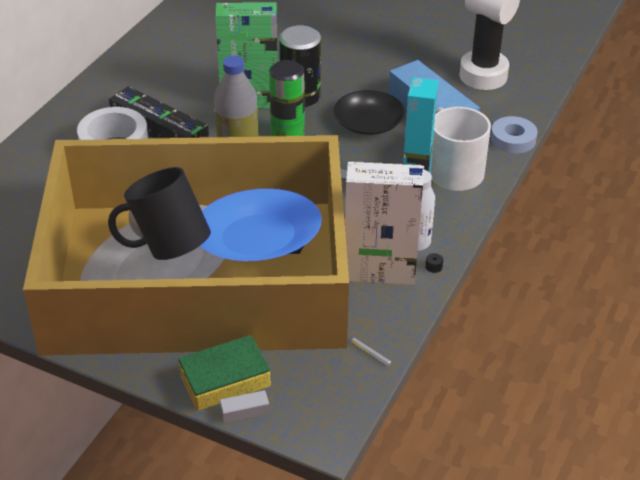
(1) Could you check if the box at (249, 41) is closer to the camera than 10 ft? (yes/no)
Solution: yes
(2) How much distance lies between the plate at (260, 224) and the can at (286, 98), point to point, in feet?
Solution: 0.9 ft
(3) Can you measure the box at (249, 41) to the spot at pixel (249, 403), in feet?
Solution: 2.1 ft
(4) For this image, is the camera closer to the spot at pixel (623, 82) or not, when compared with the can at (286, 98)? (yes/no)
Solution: no
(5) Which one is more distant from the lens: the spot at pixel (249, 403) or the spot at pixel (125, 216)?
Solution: the spot at pixel (125, 216)
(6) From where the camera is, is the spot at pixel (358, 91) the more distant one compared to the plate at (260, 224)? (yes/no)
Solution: yes
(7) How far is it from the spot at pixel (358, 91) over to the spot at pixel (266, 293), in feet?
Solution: 1.9 ft
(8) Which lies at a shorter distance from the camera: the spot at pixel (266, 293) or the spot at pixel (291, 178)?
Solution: the spot at pixel (266, 293)
